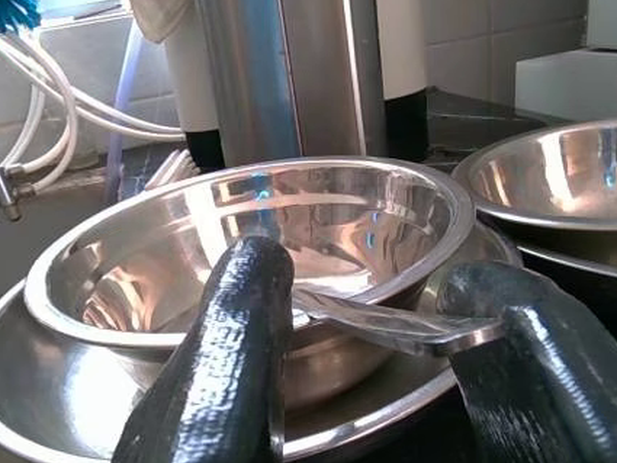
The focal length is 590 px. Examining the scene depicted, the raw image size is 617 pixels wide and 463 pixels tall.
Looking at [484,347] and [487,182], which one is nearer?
[484,347]

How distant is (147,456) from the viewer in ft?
0.185

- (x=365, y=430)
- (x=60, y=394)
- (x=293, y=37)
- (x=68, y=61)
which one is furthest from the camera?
(x=68, y=61)

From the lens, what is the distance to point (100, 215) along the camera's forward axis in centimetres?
21.3

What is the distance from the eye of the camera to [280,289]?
8.5 centimetres

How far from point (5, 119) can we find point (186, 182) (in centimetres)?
36.5

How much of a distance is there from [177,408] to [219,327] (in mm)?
13

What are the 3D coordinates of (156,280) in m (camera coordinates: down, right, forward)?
(0.018, -0.056, 0.214)

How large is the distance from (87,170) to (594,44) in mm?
442

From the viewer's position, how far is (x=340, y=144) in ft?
1.193

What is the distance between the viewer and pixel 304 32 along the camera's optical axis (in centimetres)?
33.7

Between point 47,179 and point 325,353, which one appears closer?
point 325,353

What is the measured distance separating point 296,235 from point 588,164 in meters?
0.134

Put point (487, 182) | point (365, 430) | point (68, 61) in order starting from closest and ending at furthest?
point (365, 430) < point (487, 182) < point (68, 61)

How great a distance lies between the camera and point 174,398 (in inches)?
2.38

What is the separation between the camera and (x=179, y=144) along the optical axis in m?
0.515

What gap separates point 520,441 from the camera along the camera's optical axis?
0.228 feet

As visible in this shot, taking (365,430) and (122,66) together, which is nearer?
(365,430)

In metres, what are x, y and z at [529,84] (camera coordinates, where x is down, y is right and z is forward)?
(-0.139, 0.208, 0.566)

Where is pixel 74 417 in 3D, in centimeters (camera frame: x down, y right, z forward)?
(5.5, -7.0, 17.0)

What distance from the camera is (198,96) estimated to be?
45.3cm

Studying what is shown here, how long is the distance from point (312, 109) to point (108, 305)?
0.197 metres

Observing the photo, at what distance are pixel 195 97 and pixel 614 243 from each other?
0.337m
